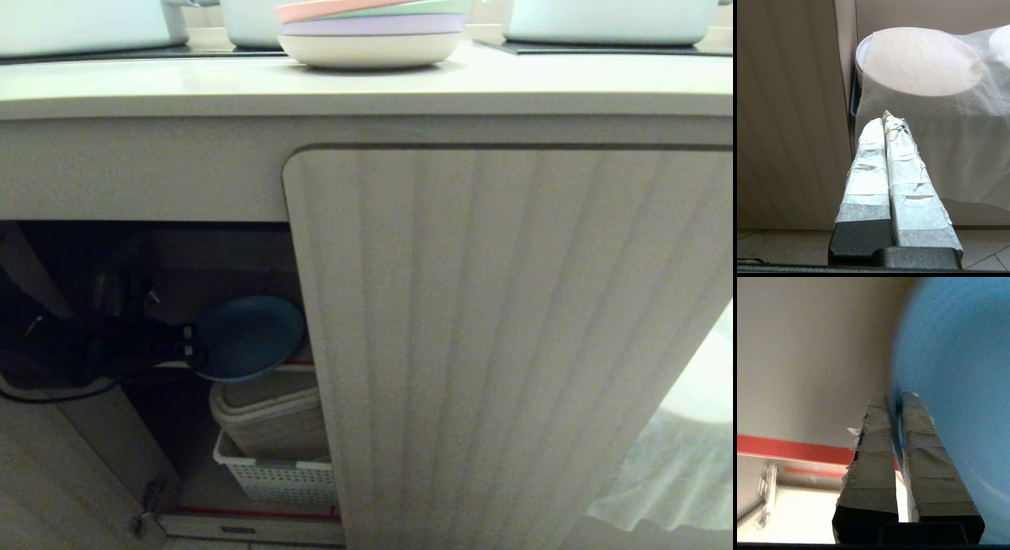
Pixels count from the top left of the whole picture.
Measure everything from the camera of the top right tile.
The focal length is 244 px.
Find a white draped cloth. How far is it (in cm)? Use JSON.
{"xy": [999, 151], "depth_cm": 44.7}
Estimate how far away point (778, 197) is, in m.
0.573
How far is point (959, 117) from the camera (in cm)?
40.0
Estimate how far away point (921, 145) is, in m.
0.441
